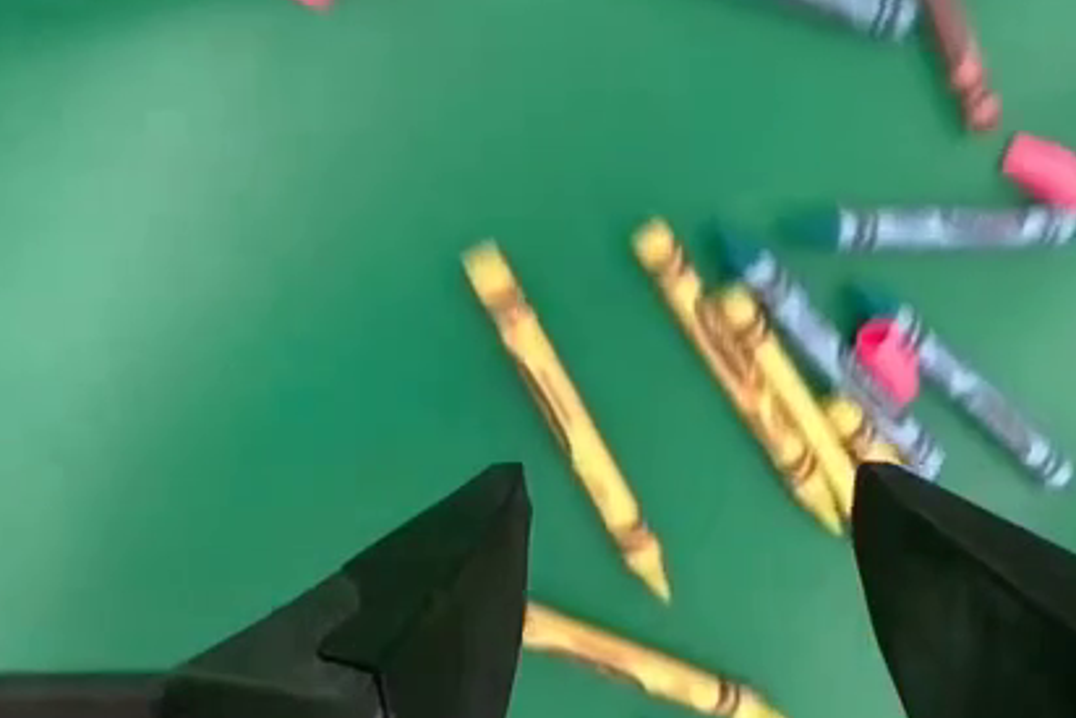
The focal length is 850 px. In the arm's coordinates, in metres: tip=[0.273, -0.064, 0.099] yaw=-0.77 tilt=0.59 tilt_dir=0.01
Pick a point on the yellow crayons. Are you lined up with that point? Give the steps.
Yellow crayons: pixel (560, 413)
Going straight down, the gripper lands at: (494, 463)
Error right in the image ≈ 0.014 m
Error up in the image ≈ 0.011 m
Image right, in the arm's axes = (cos(yaw), sin(yaw)) = (cos(-0.77), sin(-0.77)) = (0.718, -0.696)
Image up, in the arm's axes = (-sin(yaw), cos(yaw)) = (0.696, 0.718)
Move = error right × image right + error up × image up = 0.014 × (0.718, -0.696) + 0.011 × (0.696, 0.718) = (0.018, -0.002) m
Target = tip + move = (0.273, -0.064) + (0.018, -0.002) = (0.291, -0.066) m
Length of the move = √(0.018² + (-0.002)²) = 0.018 m
Lined up (within 0.02 m)? 0.018 < 0.02, so yes
